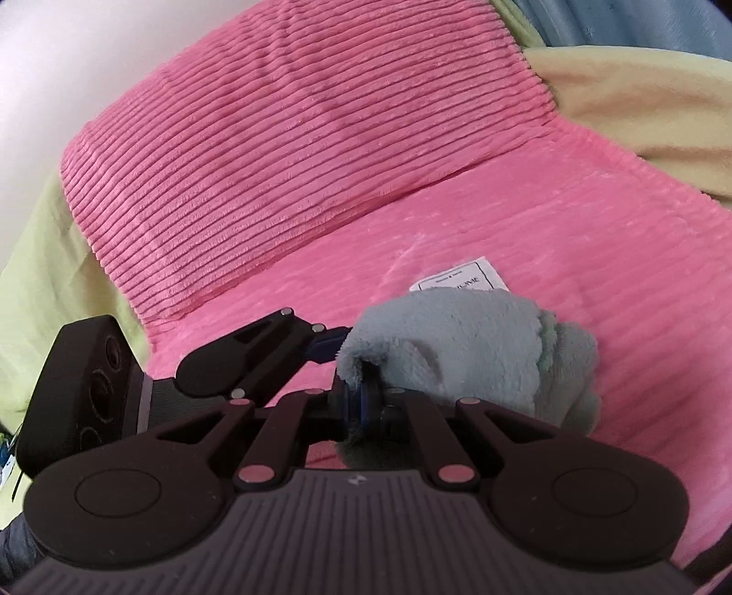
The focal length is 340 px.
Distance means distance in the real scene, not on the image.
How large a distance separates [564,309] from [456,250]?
152mm

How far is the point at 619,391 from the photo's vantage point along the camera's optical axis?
16.1cm

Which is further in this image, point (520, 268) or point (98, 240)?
point (98, 240)

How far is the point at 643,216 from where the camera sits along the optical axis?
0.248 m

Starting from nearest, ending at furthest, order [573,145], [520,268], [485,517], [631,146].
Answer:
[485,517] < [520,268] < [631,146] < [573,145]

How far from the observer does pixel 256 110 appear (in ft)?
1.521

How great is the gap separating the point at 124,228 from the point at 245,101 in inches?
12.61

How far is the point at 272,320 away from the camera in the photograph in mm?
204

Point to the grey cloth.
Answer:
(458, 339)

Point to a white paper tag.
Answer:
[467, 279]

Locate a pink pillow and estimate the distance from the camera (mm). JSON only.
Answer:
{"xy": [298, 137], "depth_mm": 482}

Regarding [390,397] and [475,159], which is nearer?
[390,397]

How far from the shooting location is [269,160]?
490 millimetres

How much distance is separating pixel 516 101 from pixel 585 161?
18.4cm

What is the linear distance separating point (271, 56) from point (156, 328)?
22.45 inches

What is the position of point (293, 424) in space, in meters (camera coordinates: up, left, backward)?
(-0.031, 0.015, -0.076)

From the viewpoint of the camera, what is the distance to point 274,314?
0.209 metres

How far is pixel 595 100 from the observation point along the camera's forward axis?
353 millimetres

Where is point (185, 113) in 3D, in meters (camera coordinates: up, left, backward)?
(0.293, 0.280, -0.450)

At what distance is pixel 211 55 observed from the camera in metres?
0.436
